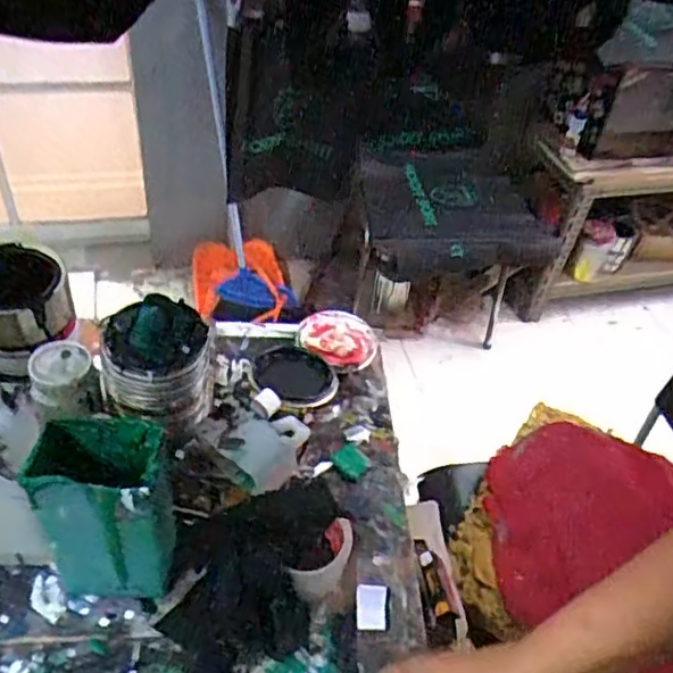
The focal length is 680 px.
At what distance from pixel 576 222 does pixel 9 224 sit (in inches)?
71.34

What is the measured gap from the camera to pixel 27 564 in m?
0.62

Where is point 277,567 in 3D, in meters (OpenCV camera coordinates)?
(-0.057, 0.225, 0.658)

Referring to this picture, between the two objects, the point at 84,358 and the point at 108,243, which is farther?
the point at 108,243

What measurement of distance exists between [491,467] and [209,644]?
0.58 m

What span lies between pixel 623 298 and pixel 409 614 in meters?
1.79

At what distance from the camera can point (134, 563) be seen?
569 millimetres

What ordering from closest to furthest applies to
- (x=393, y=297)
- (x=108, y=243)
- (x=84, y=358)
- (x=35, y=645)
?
(x=35, y=645)
(x=84, y=358)
(x=393, y=297)
(x=108, y=243)

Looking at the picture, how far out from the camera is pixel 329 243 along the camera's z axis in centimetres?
205.2

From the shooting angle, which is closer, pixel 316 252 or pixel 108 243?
pixel 316 252

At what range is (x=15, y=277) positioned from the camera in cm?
70.4

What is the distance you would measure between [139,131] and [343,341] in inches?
53.01

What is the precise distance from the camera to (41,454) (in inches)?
19.43

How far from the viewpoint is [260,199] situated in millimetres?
1987

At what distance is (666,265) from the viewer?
2318 mm

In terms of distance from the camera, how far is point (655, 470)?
108.3cm

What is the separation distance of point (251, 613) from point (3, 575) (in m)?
0.23

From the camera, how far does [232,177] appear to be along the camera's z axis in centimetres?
192.0

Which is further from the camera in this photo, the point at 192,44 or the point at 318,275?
the point at 318,275

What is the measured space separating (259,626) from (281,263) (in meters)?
1.68

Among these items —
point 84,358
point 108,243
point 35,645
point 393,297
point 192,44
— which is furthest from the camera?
point 108,243

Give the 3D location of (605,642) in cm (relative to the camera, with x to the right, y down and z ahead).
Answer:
(17.5, 20.0, 44.1)

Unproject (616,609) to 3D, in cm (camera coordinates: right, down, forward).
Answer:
(18.4, 17.9, 44.3)
